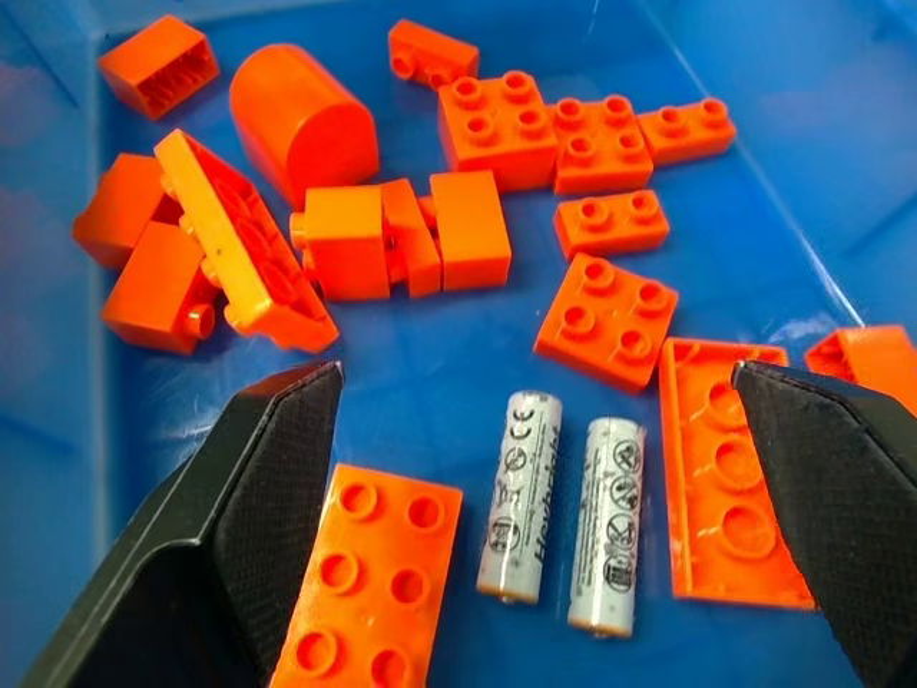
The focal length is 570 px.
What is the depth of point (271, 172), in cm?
17.3
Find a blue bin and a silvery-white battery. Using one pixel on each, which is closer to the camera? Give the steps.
Blue bin: pixel (791, 247), depth ≈ 18.1 cm
Silvery-white battery: pixel (520, 508), depth ≈ 13.2 cm
Comparison: 13.2 < 18.1
Answer: silvery-white battery
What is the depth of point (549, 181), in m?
0.19
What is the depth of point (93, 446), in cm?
13.5
